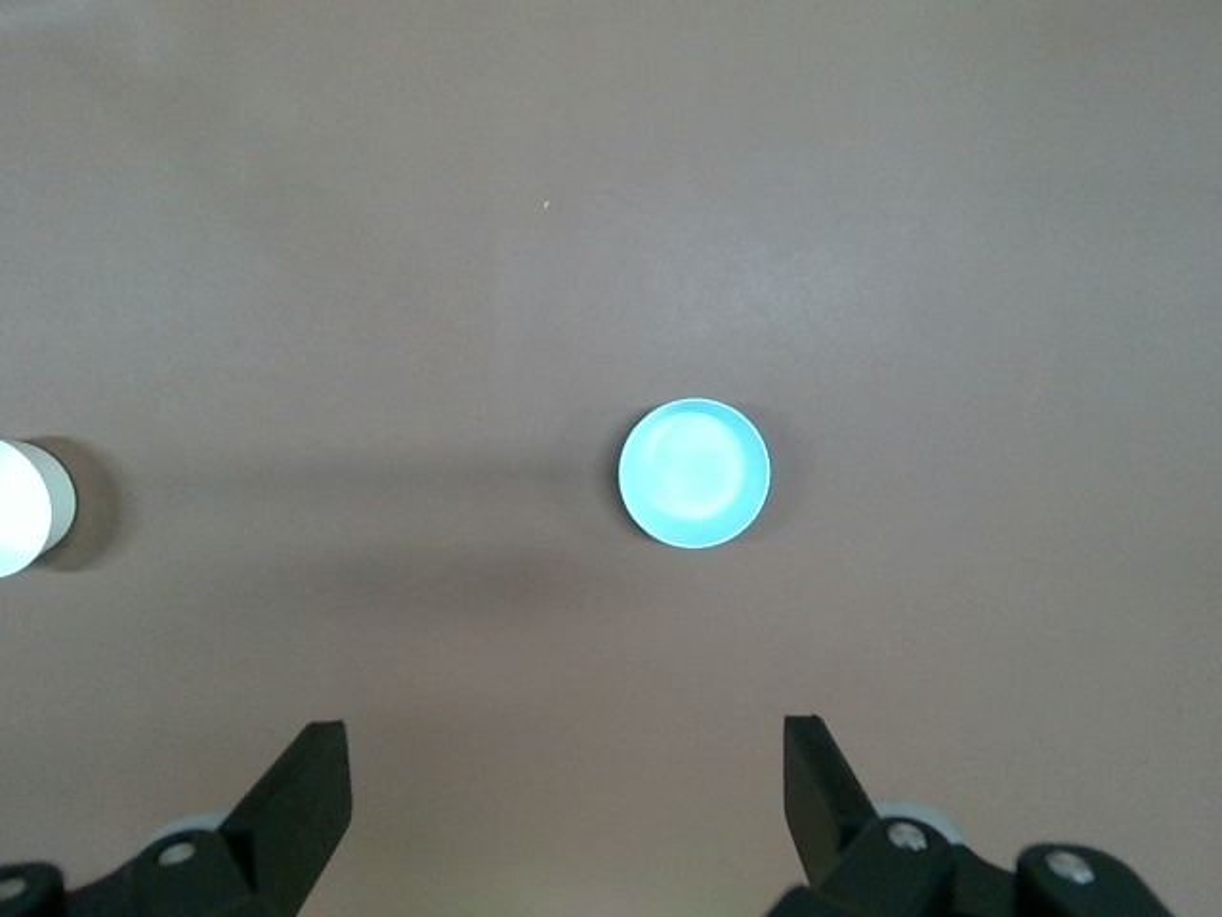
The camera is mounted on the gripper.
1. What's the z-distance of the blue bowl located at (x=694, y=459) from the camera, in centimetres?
62.1 centimetres
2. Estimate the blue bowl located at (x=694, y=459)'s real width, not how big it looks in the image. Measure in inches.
4.8 inches
